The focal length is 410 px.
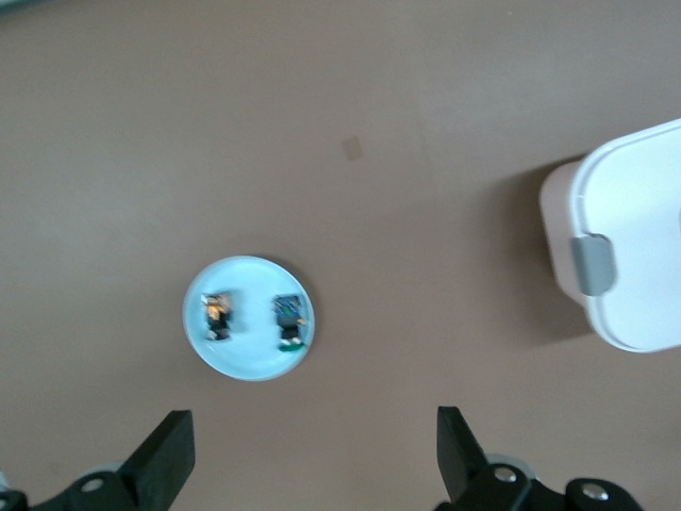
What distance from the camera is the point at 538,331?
60.4cm

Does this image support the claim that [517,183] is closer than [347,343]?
Yes

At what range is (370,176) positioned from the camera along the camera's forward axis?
1.864 feet

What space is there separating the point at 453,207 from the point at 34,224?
600mm

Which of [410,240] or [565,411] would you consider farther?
[565,411]

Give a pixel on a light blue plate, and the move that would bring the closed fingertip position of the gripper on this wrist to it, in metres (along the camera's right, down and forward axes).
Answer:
[251,358], offset (-0.128, 0.085, 0.453)

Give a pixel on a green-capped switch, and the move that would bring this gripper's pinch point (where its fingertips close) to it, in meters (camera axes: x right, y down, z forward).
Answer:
(291, 319), offset (-0.064, 0.022, 0.415)

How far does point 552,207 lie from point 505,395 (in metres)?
0.30

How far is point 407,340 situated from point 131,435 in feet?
1.51

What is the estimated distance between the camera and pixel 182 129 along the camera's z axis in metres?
0.56

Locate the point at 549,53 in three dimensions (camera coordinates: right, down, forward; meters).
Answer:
(0.269, -0.270, 0.535)

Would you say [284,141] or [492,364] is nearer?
[284,141]

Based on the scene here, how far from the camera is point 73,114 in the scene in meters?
0.56

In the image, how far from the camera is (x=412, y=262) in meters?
0.59

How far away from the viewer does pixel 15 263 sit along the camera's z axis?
1.973ft

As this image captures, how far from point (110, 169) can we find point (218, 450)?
0.46 m

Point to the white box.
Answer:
[638,213]

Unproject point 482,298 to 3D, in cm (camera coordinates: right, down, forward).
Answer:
(20.1, 5.6, 59.7)

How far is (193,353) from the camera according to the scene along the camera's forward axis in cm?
62.2

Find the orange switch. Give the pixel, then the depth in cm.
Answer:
(217, 314), 57.8 cm

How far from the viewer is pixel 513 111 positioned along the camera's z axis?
54.9 centimetres
